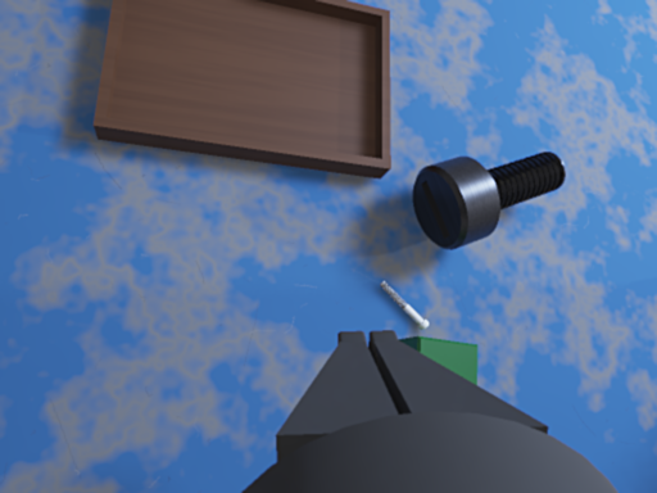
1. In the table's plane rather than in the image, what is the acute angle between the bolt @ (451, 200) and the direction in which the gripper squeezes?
About 21°.
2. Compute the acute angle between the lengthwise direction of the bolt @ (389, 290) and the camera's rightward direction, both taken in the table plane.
About 43°.
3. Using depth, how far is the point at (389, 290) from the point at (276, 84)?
About 11 centimetres.
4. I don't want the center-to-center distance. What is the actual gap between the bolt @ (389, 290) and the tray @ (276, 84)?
About 5 centimetres.
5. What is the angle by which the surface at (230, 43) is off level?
About 0°.
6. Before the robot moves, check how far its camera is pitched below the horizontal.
About 68°.
